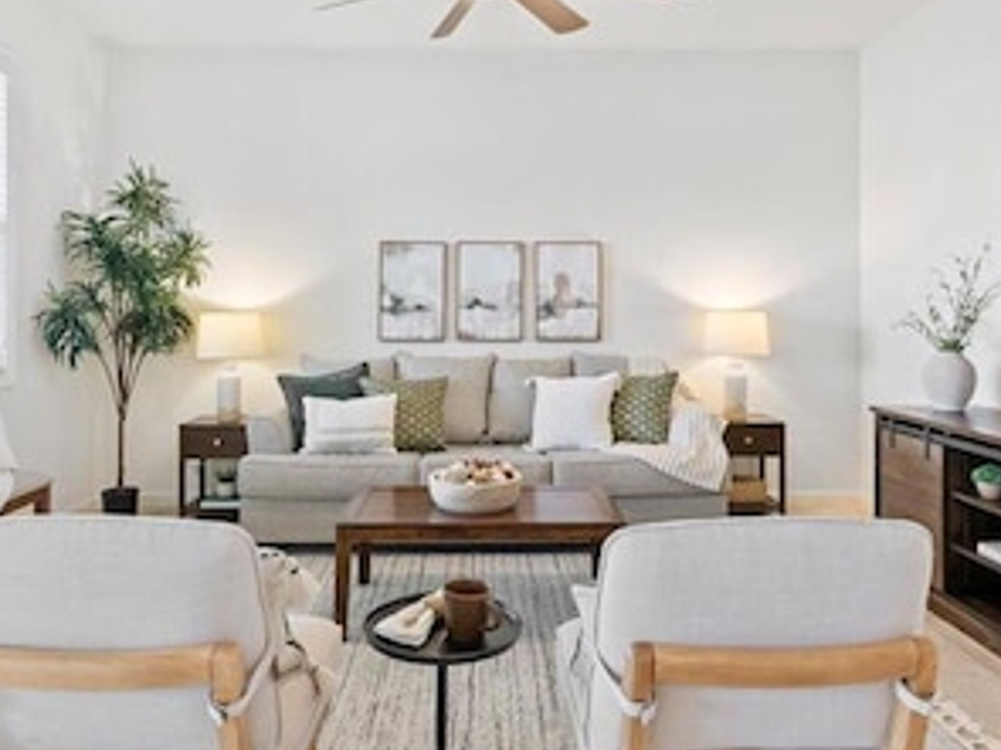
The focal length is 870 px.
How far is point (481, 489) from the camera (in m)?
3.447
